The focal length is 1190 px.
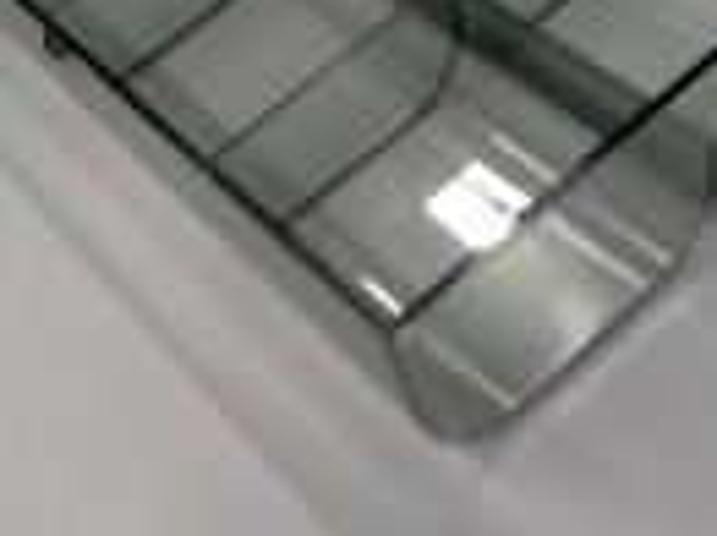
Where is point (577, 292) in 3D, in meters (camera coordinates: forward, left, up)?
(0.177, -0.033, -0.004)

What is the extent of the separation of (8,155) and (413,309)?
13.3 centimetres

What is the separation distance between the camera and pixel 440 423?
0.578 ft

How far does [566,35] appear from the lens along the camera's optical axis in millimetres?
232

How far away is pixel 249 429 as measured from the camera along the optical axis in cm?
20.1

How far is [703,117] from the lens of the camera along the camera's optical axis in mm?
171

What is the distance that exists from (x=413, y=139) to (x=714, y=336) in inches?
2.69

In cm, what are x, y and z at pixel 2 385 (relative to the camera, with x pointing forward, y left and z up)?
(22.0, 6.6, -2.2)

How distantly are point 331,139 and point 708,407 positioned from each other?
8.9cm

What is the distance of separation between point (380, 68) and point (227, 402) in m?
0.07

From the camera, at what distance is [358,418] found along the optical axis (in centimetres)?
19.7

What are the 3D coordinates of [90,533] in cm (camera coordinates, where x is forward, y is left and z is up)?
(19.7, 4.5, -4.4)

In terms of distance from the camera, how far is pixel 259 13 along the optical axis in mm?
249

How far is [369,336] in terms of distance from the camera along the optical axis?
0.534 feet

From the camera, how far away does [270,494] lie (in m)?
0.19

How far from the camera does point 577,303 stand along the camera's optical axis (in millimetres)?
180
